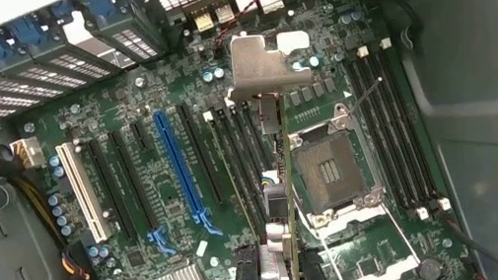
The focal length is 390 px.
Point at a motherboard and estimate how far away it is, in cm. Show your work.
Location: (158, 172)
Opposite edges: (62, 231), (419, 118)
Apparent size = sqrt((419 - 62)^2 + (231 - 118)^2) = 374 px
Physical size ≈ 31.7 cm
Depth = focal length * physical size / apparent size = 390 * 31.7 / 374 = 33.1 cm
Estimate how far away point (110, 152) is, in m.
0.33
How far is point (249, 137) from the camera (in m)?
0.33
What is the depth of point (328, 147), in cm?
33.0
